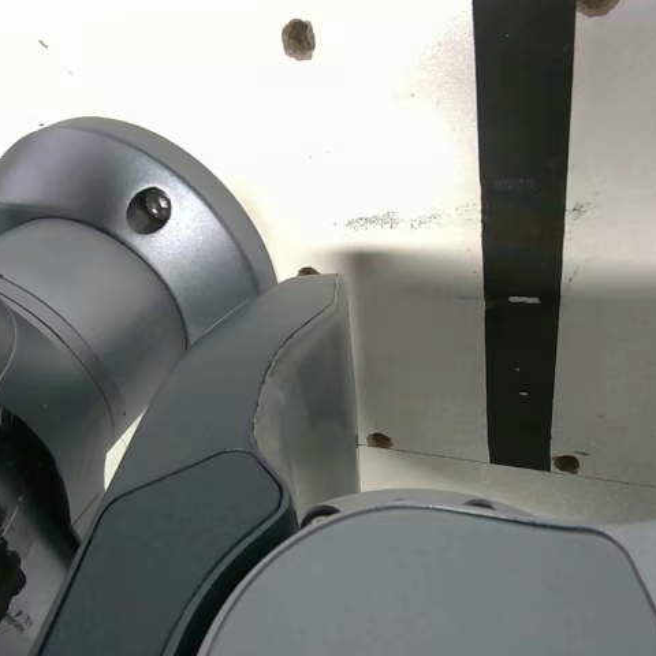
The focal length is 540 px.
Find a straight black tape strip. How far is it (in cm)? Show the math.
Position in the image: (522, 205)
Edges: (481, 235), (563, 235)
Span in pixels = 563 − 481 = 82 px
Physical span ≈ 2.0 cm
Distance from the camera = focal length × physical span ÷ span in pixels = 540 × 2.0 ÷ 82 = 13.2 cm
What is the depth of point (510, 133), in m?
0.122
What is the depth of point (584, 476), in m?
0.177
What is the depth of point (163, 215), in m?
0.151
